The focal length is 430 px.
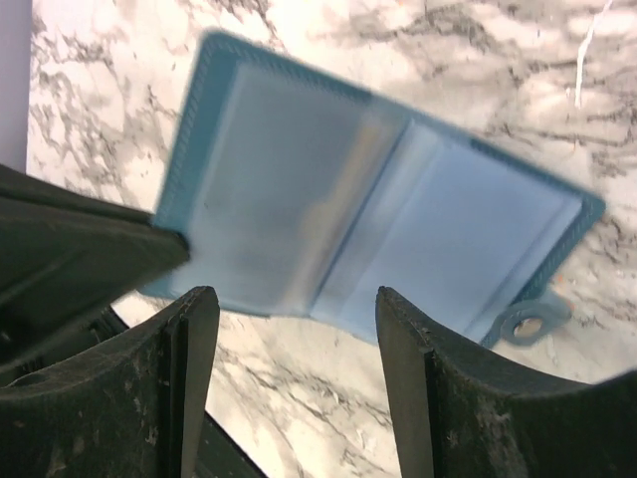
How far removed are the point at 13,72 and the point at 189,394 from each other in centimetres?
57.6

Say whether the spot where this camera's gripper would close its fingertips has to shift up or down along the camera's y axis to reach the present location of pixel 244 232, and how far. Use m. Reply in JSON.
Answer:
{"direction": "up", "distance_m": 0.022}

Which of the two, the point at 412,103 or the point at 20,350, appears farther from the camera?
the point at 412,103

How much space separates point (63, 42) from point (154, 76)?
170mm

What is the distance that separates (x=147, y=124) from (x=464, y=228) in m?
0.280

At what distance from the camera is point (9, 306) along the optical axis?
6.01 inches

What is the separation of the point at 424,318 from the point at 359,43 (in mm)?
163

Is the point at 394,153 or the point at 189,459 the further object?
the point at 394,153

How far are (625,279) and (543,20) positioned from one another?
105mm

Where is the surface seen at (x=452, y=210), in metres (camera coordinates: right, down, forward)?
(0.050, -0.011, 0.162)

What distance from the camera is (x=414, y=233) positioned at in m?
0.167

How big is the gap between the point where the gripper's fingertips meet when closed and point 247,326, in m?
0.163

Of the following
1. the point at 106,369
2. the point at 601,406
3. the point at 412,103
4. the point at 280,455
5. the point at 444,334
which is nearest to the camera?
the point at 601,406

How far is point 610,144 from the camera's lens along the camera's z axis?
16.2 centimetres

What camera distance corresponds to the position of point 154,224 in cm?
15.6

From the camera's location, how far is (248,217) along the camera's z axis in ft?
0.517

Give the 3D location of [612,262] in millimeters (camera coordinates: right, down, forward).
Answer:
(112, 9, 166)

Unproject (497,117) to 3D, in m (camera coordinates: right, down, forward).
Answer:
(0.076, -0.052, 0.185)

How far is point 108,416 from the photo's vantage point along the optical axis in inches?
2.72

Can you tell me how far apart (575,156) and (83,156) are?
0.424 meters

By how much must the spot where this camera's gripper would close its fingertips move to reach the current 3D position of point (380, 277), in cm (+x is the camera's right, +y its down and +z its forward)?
(3.4, -0.4, 2.8)

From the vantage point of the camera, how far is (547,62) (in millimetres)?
171

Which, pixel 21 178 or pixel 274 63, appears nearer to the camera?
pixel 274 63

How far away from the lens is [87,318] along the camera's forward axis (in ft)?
0.523

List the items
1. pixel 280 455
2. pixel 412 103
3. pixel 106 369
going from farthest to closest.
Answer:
1. pixel 280 455
2. pixel 412 103
3. pixel 106 369

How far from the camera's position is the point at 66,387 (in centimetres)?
6.4

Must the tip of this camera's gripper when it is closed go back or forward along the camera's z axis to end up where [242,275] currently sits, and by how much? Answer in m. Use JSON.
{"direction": "forward", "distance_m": 0.022}
